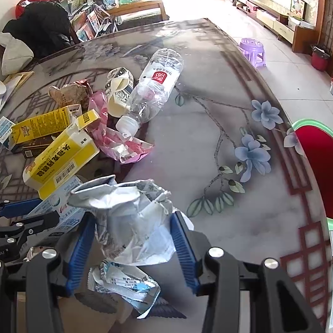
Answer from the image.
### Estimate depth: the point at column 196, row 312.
0.164 m

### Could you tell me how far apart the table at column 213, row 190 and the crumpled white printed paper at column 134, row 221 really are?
0.150 m

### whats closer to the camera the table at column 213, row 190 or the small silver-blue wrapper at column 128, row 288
The small silver-blue wrapper

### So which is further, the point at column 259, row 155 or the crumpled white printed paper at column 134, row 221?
The point at column 259, row 155

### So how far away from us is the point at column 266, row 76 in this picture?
1.444 m

